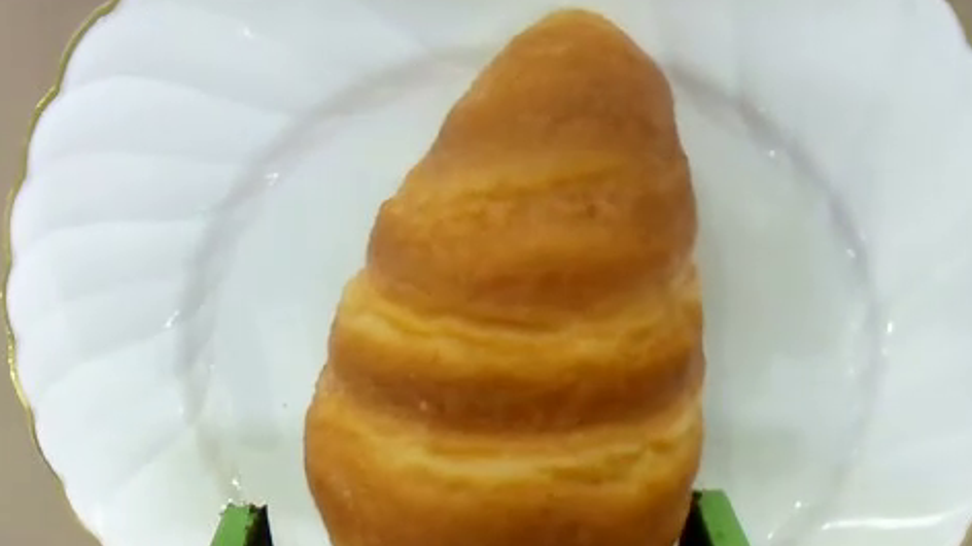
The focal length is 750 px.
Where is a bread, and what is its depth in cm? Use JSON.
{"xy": [511, 351], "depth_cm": 10.4}
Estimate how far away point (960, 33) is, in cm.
9.6
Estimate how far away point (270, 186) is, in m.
0.13
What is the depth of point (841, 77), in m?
0.10
